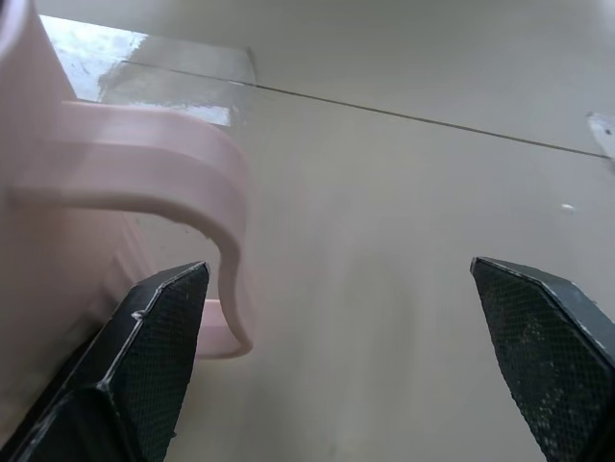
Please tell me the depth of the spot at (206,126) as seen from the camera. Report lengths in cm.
7.4 cm
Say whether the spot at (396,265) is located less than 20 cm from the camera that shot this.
yes
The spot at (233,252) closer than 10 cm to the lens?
yes
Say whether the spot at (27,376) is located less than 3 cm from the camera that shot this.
no
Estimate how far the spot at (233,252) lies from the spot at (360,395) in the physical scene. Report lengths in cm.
7.6 cm
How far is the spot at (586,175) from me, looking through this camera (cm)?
20.9 cm
